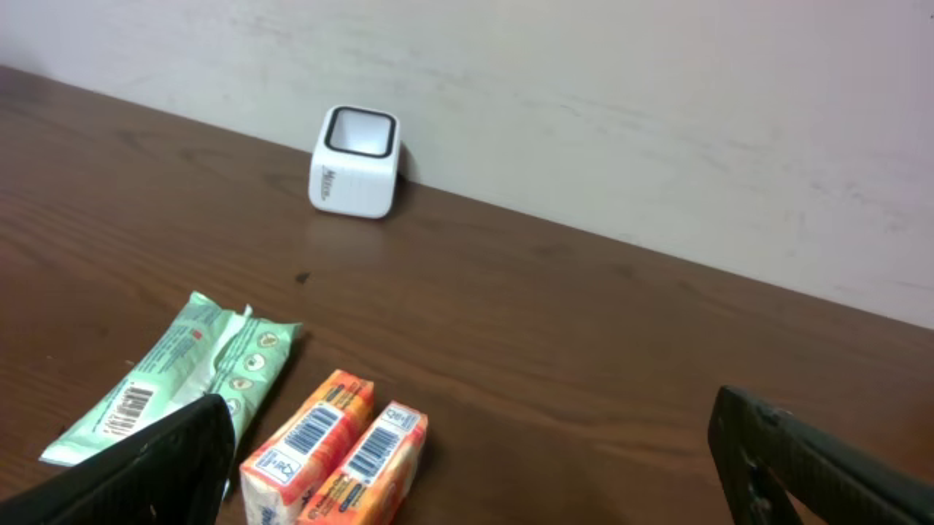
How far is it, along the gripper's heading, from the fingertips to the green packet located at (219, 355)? Looking down the gripper's axis, the fingertips are behind the green packet located at (219, 355) by 161 mm.
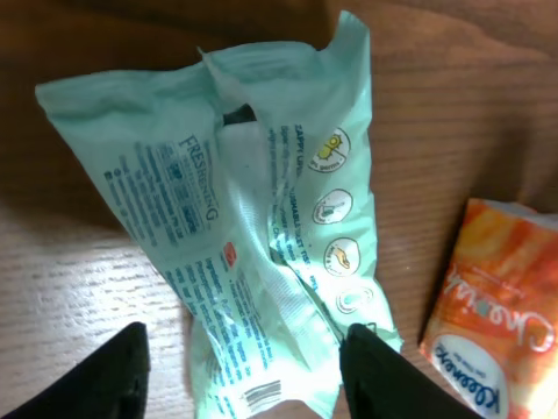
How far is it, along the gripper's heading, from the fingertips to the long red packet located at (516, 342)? Looking down the gripper's axis, the fingertips are behind the long red packet located at (516, 342) by 21 mm.
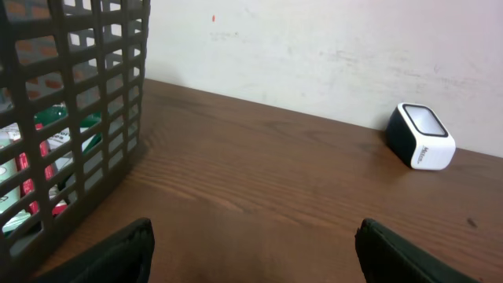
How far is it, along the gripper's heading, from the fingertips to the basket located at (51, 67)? Looking down the gripper's axis, the fingertips are behind the basket located at (51, 67) by 101 mm.
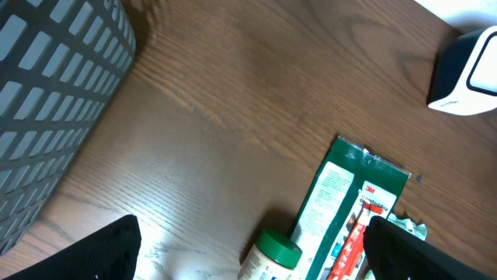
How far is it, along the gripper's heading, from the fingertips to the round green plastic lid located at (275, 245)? Looking down the gripper's axis, the fingertips are behind the round green plastic lid located at (275, 245) by 173 mm.
